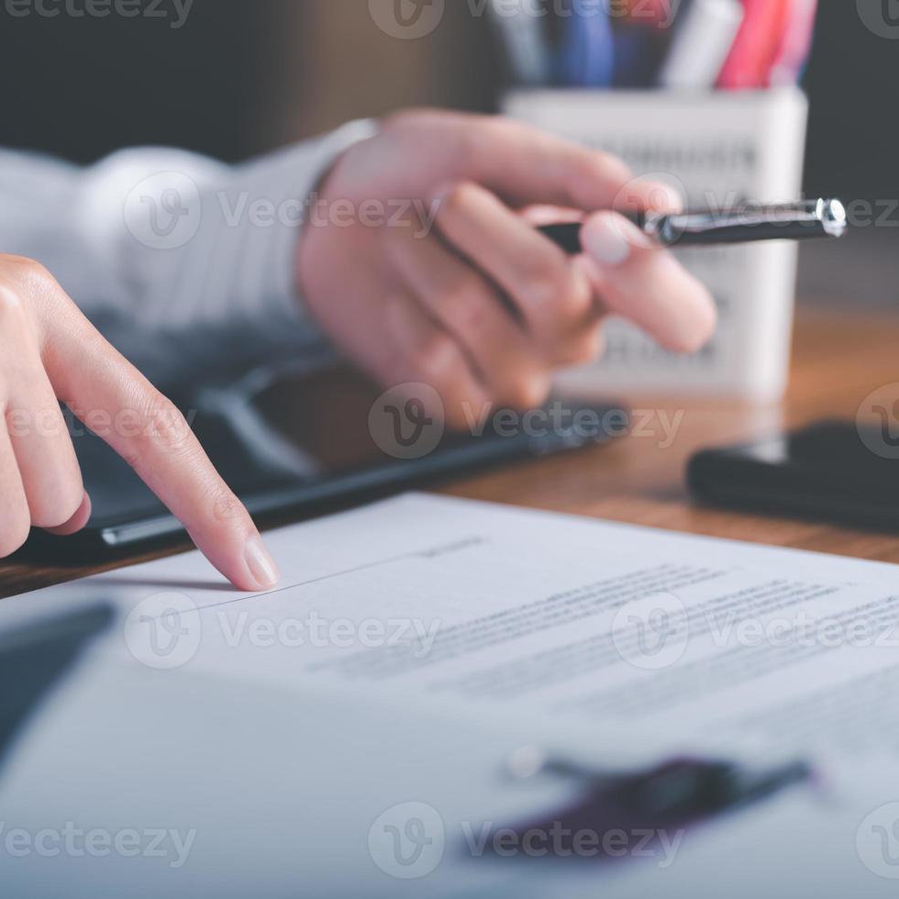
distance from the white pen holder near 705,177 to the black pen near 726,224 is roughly 15 cm
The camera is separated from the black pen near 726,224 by 53 cm.
